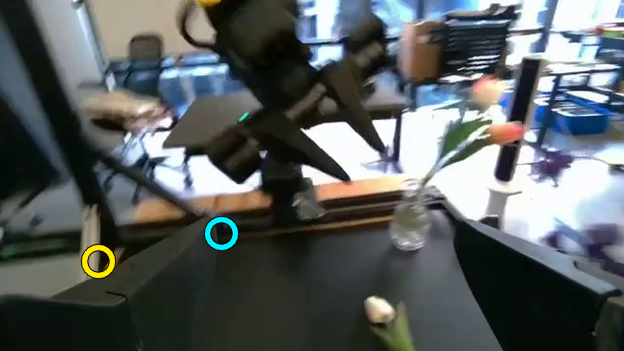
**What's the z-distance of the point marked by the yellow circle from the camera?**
0.63 m

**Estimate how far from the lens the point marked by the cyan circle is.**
0.71 m

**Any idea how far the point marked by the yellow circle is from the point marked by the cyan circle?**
0.23 m

